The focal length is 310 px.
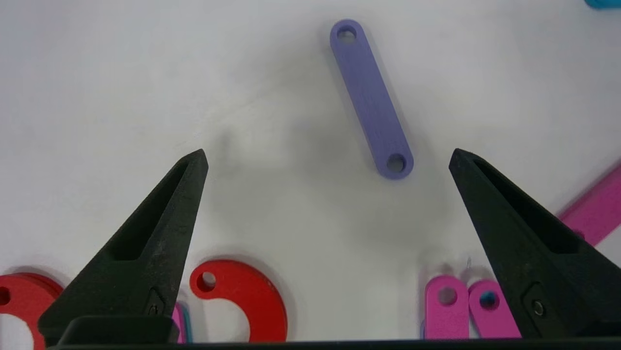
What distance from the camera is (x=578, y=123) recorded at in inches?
6.40

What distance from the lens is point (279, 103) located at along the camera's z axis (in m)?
0.17

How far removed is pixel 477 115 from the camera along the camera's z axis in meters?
0.17

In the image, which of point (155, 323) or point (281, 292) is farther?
point (281, 292)

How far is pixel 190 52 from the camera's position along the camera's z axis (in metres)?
0.17

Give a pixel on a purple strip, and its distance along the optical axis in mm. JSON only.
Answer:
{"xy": [370, 98], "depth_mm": 161}

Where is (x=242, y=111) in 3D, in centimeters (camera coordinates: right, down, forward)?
(-3.5, -3.3, 17.0)

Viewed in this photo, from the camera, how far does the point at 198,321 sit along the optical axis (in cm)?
16.5

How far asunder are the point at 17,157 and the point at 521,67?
28.3cm

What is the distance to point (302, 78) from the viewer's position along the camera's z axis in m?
0.17

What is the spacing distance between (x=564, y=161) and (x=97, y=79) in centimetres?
25.8

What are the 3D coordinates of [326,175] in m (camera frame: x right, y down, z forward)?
(0.010, 0.001, 0.167)

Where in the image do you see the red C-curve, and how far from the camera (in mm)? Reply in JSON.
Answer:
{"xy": [242, 304], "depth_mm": 158}

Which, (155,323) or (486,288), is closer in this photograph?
(155,323)

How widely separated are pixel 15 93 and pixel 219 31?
0.12 m

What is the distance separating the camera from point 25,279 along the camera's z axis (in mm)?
161

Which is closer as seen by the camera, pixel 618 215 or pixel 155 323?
pixel 155 323

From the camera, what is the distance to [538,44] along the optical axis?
165mm

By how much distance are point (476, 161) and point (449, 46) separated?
9.0 centimetres
